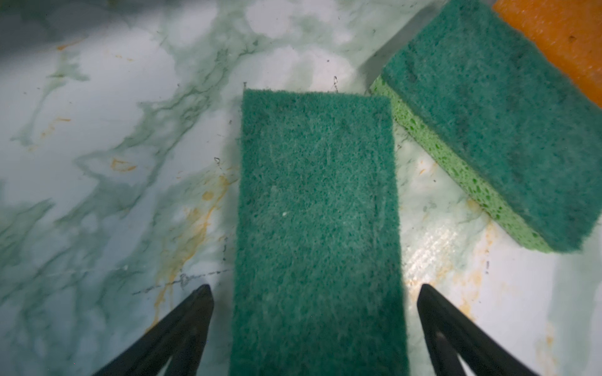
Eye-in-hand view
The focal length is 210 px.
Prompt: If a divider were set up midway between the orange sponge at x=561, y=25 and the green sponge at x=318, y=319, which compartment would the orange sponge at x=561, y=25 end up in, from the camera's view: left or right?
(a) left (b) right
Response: (b) right

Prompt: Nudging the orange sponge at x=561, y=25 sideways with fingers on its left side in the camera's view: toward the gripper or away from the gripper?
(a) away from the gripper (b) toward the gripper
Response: (a) away from the gripper

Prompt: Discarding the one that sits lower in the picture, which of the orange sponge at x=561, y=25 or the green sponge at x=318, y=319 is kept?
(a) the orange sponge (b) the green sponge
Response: (a) the orange sponge

